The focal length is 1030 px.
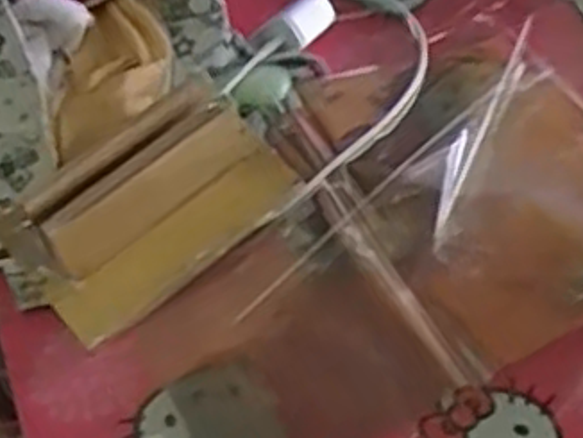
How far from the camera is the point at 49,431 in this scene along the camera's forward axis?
549mm

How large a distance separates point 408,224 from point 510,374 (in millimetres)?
119

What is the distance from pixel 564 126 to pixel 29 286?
337 millimetres

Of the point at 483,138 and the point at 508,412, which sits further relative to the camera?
the point at 483,138

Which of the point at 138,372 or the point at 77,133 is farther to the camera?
the point at 77,133

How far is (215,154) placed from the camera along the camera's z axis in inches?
23.61

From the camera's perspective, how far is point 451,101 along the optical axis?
693 millimetres

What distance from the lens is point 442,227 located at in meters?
0.609

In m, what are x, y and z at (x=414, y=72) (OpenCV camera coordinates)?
(0.085, -0.102, 0.711)

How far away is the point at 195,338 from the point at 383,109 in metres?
0.209

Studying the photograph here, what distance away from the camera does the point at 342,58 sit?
731 millimetres

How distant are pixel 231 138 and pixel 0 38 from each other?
0.555 ft

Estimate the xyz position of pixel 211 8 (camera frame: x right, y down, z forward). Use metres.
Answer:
(-0.054, -0.144, 0.702)

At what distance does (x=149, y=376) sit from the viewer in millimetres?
569

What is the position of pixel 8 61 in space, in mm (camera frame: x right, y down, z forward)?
(-179, -100, 652)

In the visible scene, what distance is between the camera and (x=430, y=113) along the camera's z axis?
69.0cm

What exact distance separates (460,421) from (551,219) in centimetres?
14.2

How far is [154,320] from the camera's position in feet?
1.954

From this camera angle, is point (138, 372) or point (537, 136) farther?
point (537, 136)

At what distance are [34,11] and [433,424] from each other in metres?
0.365

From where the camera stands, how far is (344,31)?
752 mm
